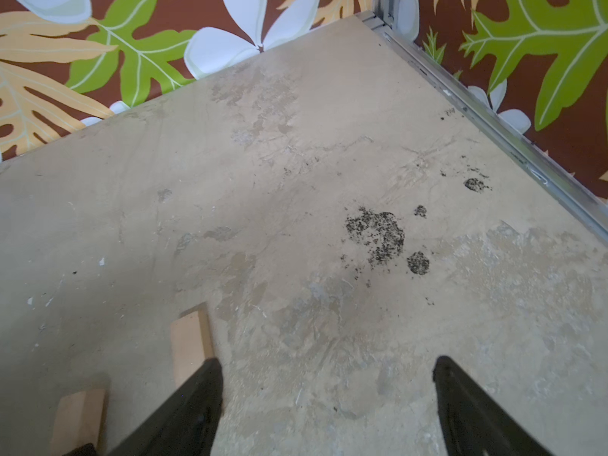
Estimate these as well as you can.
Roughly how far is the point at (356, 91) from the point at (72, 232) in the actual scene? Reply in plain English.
The distance of the point at (356, 91) from the point at (72, 232) is about 36 centimetres.

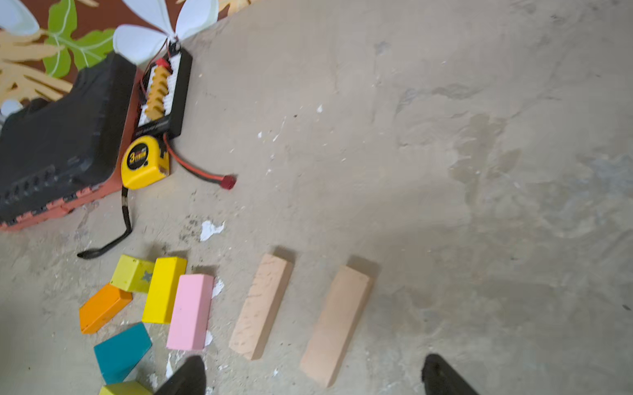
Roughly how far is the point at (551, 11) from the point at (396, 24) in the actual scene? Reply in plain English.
The distance of the point at (551, 11) from the point at (396, 24) is about 13 centimetres.

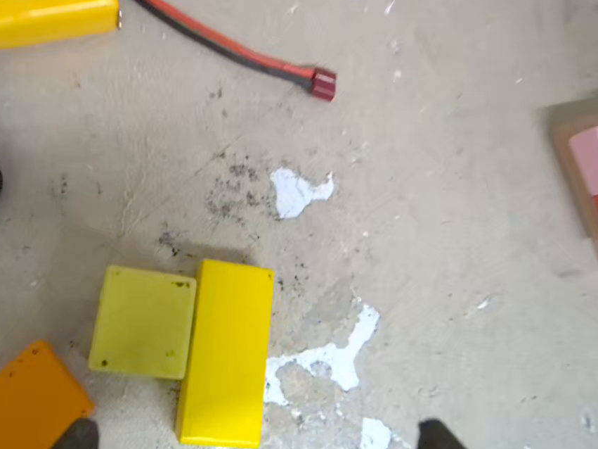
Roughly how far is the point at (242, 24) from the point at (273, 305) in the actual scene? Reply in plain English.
The distance of the point at (242, 24) from the point at (273, 305) is about 12 centimetres.

